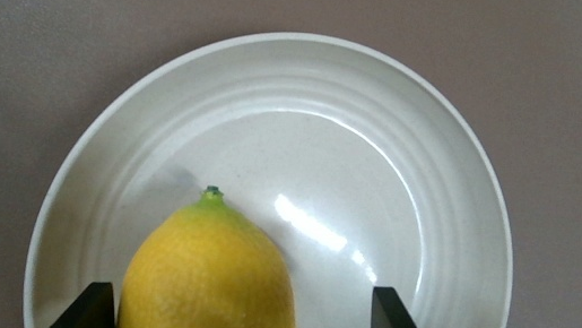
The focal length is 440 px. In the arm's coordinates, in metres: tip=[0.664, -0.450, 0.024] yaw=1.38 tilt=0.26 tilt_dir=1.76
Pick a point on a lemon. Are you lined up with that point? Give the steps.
Lemon: pixel (206, 312)
Where the gripper would land: (243, 307)
Offset right in the picture ~ -0.017 m
Offset up in the picture ~ 0.011 m
Picture right, in the arm's axes = (cos(yaw), sin(yaw)) = (cos(1.38), sin(1.38)) = (0.190, 0.982)
Picture up, in the arm's axes = (-sin(yaw), cos(yaw)) = (-0.982, 0.190)
Move = offset right * picture right + offset up * picture up = -0.017 * (0.190, 0.982) + 0.011 * (-0.982, 0.190) = (-0.014, -0.015) m
New position = tip + move = (0.664, -0.450) + (-0.014, -0.015) = (0.650, -0.465) m
Distance to move = sqrt((-0.014)**2 + (-0.015)**2) = 0.021 m
Lined up (within 0.02 m)? 0.021 >= 0.02, so no
